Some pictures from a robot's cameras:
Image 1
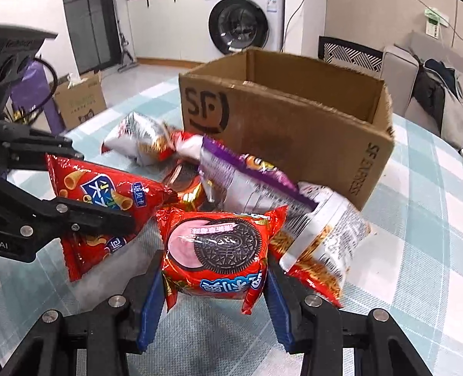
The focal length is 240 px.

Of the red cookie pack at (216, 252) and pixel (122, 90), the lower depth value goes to the red cookie pack at (216, 252).
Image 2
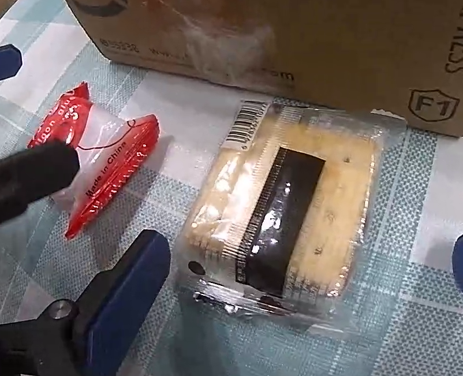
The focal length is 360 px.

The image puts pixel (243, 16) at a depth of 11.6 cm.
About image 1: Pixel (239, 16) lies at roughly 154.7 cm from the camera.
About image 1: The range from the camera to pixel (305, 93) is 32.8 cm.
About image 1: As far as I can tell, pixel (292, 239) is 16.2 cm from the camera.
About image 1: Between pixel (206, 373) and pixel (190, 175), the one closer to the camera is pixel (206, 373).
